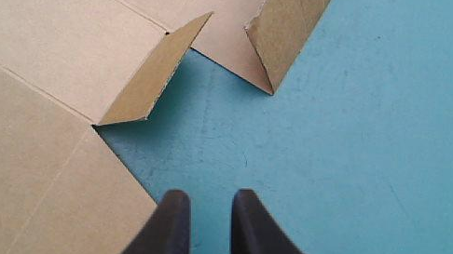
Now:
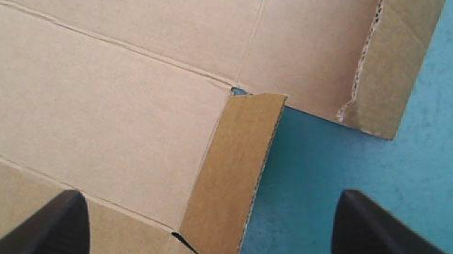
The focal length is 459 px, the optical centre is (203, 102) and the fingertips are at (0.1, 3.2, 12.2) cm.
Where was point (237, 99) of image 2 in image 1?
[169, 37]
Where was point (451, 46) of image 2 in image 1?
[324, 41]
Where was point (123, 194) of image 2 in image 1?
[58, 88]
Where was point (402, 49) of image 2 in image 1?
[292, 13]
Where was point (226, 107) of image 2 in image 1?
[159, 43]
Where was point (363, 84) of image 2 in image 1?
[265, 11]
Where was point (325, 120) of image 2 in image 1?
[231, 72]
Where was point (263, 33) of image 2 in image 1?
out of view
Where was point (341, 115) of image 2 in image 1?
[247, 25]
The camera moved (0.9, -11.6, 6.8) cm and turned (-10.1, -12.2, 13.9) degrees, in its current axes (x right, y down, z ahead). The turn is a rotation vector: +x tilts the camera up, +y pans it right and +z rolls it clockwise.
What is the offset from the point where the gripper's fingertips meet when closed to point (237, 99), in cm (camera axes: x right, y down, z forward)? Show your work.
Match in image 1: (169, 37)
Lens distortion: small
Corrected for the turn = (169, 37) rotated by (10.1, 12.2, -13.9) degrees = (242, -50)
Parallax in y = -50 - 99 = -149 px
Pixels from centre = -50 - 102 = -152 px
Depth = (focal length * move down - pixels from centre * move ahead) / parallax = (459 * (-11.6) - (-152) * 6.8) / (-149) = (-5324.4 - (-1033.6)) / (-149) = -4290.8 / (-149) = 28.8 cm
Right of the camera = (x - centre x) * depth / focal length = (237 - 203) * 28.8 / 459 = 2.1 cm
Down from the camera = (y - centre y) * depth / focal length = (99 - 102) * 28.8 / 459 = -0.2 cm
Offset = (right, down, depth) - fingertips = (2.1, -0.2, 28.8) - (0.1, 3.2, 12.2) = (2.0, -3.4, 16.6) cm
Is that point where the fingertips would close? no
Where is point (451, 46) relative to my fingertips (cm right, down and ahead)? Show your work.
Match in image 1: (324, 41)
Lens distortion: small
Corrected for the turn = (324, 41) rotated by (10.1, 12.2, -13.9) degrees = (413, -97)
Parallax in y = -97 - 46 = -143 px
Pixels from centre = -97 - 102 = -199 px
Depth = (focal length * move down - pixels from centre * move ahead) / parallax = (459 * (-11.6) - (-199) * 6.8) / (-143) = (-5324.4 - (-1353.2)) / (-143) = -3971.2 / (-143) = 27.8 cm
Right of the camera ~ 14.8 cm
Down from the camera ~ -3.3 cm
Offset = (right, down, depth) - fingertips = (14.8, -3.3, 27.8) - (0.1, 3.2, 12.2) = (14.7, -6.5, 15.6) cm
Is that point where the fingertips would close? no
